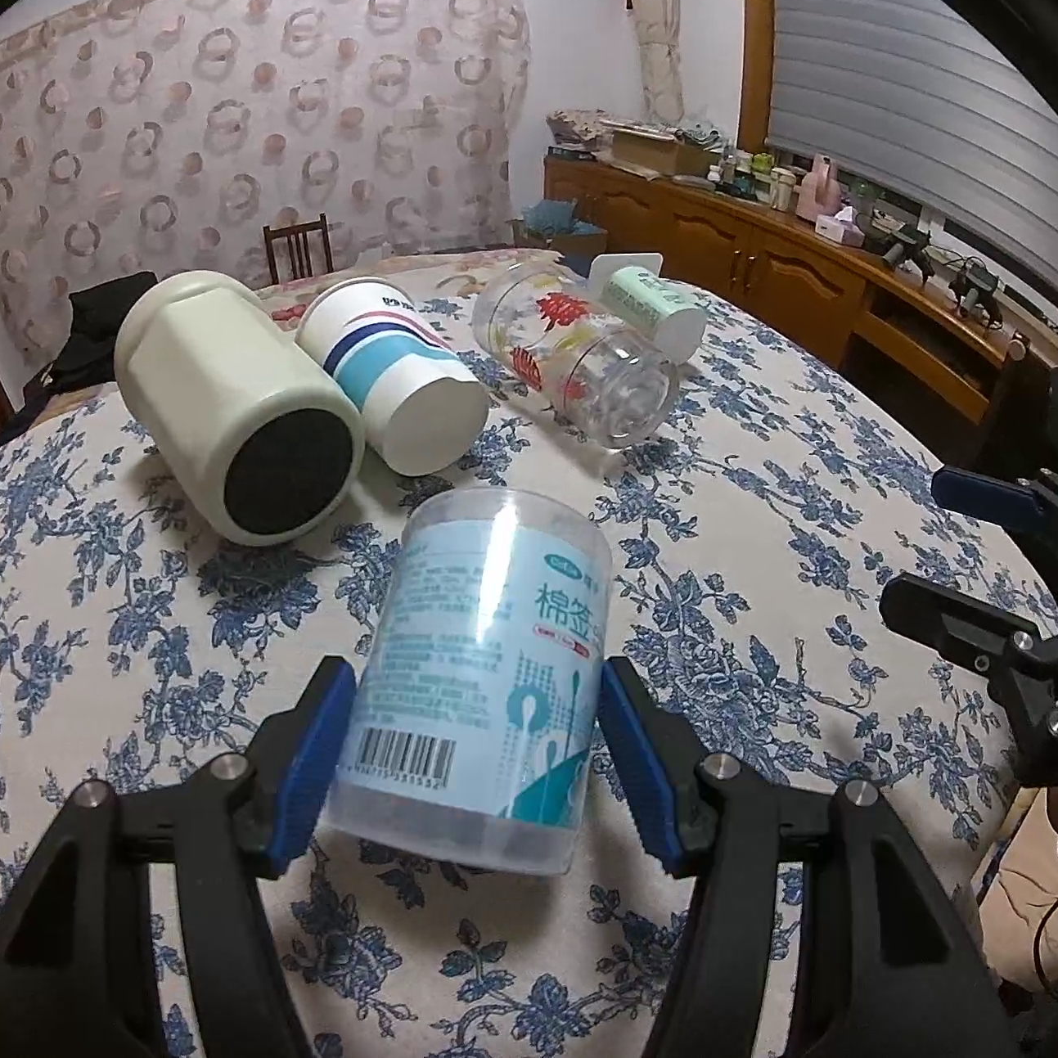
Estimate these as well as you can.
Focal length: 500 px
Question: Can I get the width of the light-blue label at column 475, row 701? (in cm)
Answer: roughly 4.8 centimetres

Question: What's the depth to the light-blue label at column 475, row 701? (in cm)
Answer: Roughly 8.6 centimetres from the viewpoint.

